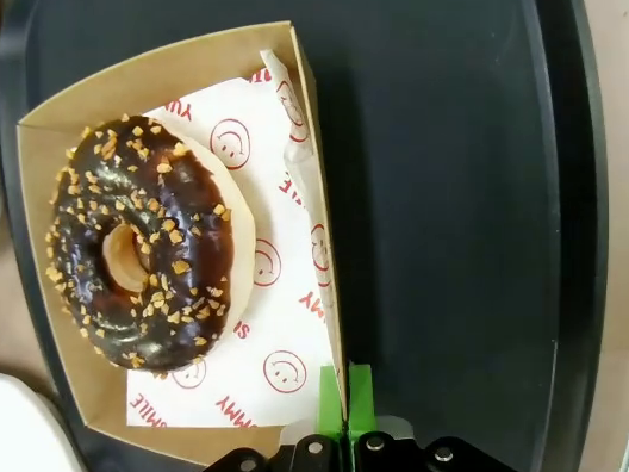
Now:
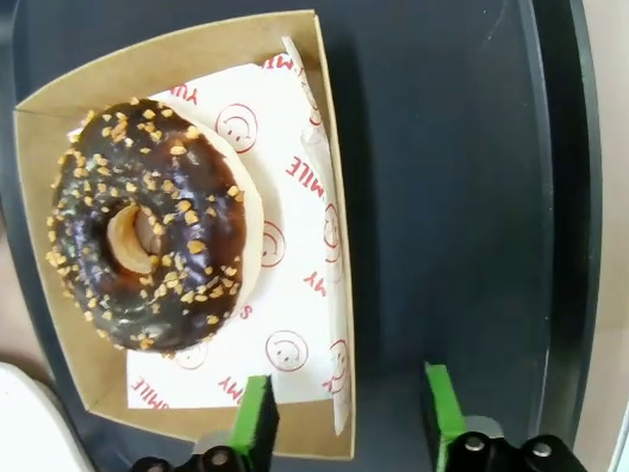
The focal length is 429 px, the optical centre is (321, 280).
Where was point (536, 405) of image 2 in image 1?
[541, 426]
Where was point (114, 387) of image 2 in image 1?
[114, 404]
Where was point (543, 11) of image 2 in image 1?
[551, 33]
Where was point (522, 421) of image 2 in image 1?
[525, 440]
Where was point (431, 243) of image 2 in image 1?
[439, 265]
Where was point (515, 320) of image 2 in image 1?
[521, 341]
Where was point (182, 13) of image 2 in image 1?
[194, 32]
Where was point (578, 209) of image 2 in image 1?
[584, 230]
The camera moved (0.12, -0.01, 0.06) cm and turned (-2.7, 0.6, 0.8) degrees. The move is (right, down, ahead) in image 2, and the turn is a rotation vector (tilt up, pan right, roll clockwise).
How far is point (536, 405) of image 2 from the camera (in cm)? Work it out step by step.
In image 1: (541, 426)
Lens distortion: too large to triangulate
Depth by eye ≈ 15.7 cm
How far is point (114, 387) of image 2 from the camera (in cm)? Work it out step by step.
In image 1: (114, 404)
Lens distortion: too large to triangulate
Depth by eye ≈ 19.2 cm
